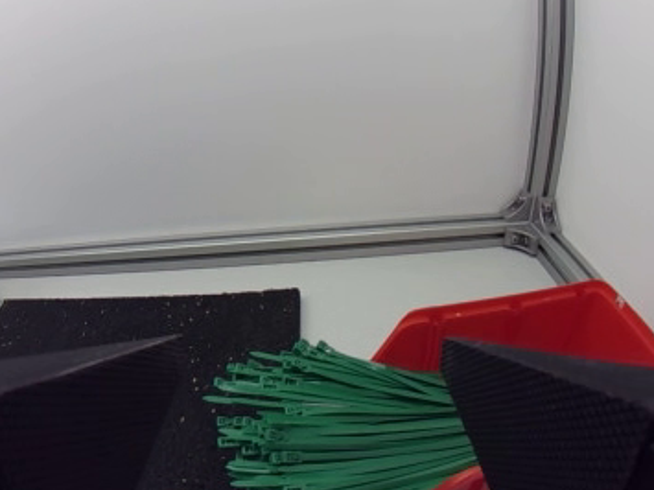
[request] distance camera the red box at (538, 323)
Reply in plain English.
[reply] From the viewpoint of this photo, the red box at (538, 323) is 12.9 inches away.
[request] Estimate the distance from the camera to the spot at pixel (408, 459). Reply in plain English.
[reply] The camera is separated from the spot at pixel (408, 459) by 10.1 inches.
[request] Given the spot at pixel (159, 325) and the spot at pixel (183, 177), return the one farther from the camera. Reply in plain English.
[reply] For the spot at pixel (159, 325) versus the spot at pixel (183, 177), the deeper object is the spot at pixel (183, 177).
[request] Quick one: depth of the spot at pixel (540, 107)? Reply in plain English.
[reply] From the viewpoint of this photo, the spot at pixel (540, 107) is 20.6 inches away.
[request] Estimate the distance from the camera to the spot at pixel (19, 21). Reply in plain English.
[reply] The camera depth at the spot at pixel (19, 21) is 16.6 inches.
